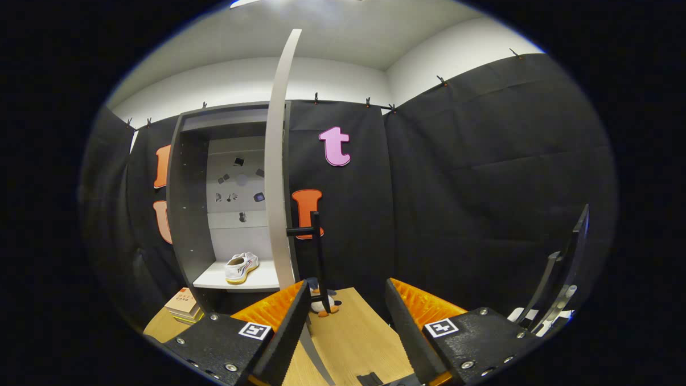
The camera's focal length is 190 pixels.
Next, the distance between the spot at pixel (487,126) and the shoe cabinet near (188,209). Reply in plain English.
The distance from the spot at pixel (487,126) to the shoe cabinet near (188,209) is 119.4 centimeters.
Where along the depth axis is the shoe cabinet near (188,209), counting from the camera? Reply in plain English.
The shoe cabinet near (188,209) appears at a camera distance of 45.9 centimeters.
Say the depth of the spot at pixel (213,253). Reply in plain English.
The spot at pixel (213,253) is at a depth of 62.3 centimeters.
